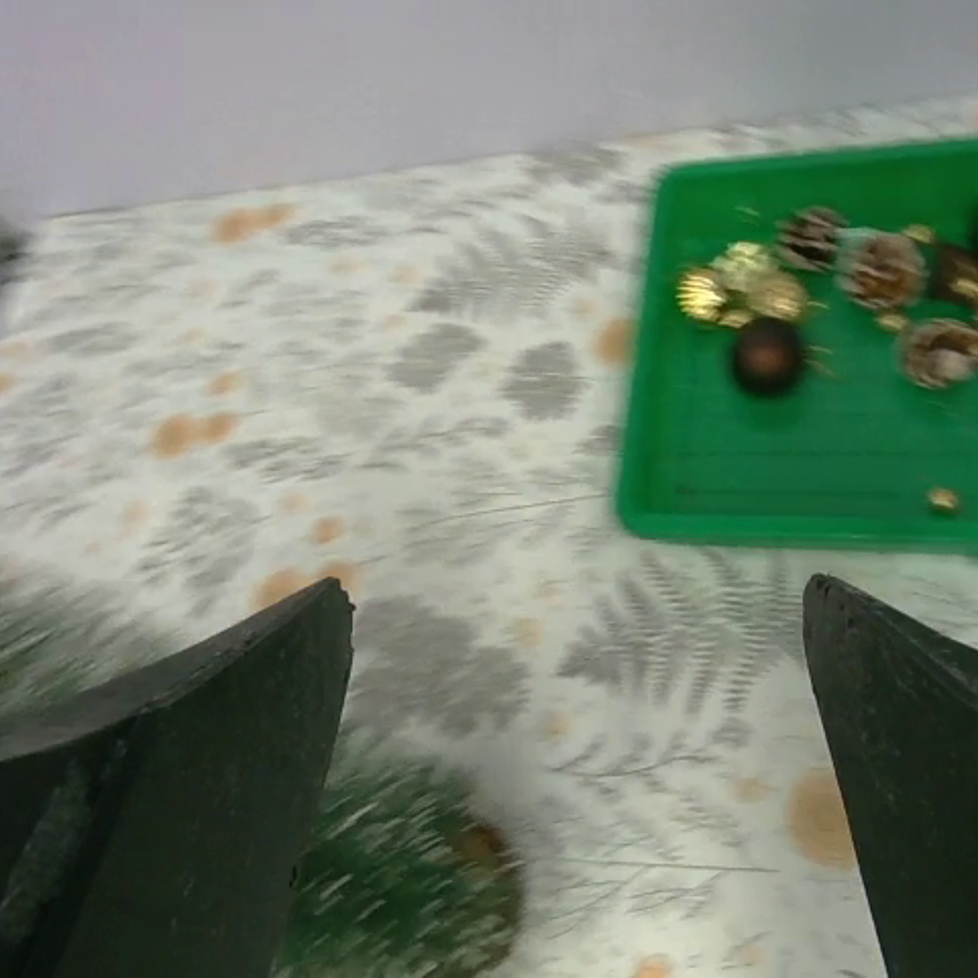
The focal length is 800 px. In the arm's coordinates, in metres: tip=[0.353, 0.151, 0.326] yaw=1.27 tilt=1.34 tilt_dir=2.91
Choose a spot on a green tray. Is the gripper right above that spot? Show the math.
Green tray: pixel (830, 467)
Where the gripper would land: (754, 787)
Gap right in the picture ≈ 0.063 m
Gap up in the picture ≈ 0.171 m
Picture right, in the arm's axes = (cos(yaw), sin(yaw)) = (cos(1.27), sin(1.27)) = (0.296, 0.955)
Picture up, in the arm's axes = (-sin(yaw), cos(yaw)) = (-0.955, 0.296)
Move = gap right × picture right + gap up × picture up = 0.063 × (0.296, 0.955) + 0.171 × (-0.955, 0.296) = (-0.145, 0.111) m
New position = tip + move = (0.353, 0.151) + (-0.145, 0.111) = (0.208, 0.262) m
Length of the move = √((-0.145)² + 0.111²) = 0.183 m
Lined up (within 0.02 m)? 0.183 ≥ 0.02, so no
